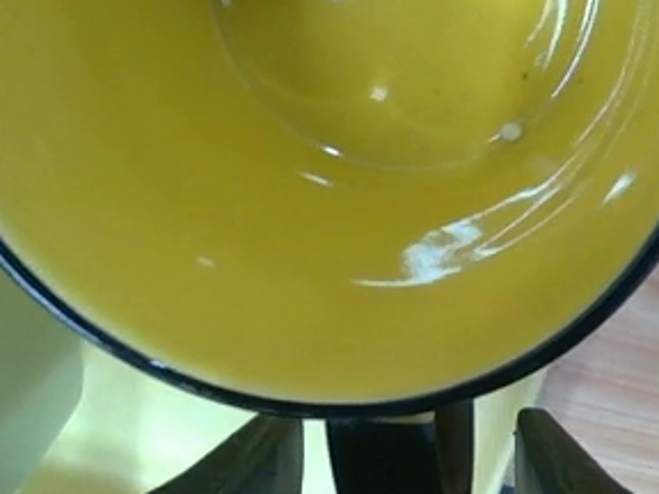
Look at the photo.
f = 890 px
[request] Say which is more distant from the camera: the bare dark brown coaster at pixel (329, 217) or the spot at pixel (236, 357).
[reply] The camera can't see the bare dark brown coaster from here.
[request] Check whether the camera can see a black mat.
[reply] Nope
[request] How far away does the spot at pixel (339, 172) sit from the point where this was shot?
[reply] The depth is 14.9 cm.
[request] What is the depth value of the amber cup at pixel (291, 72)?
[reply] Roughly 15.5 cm.
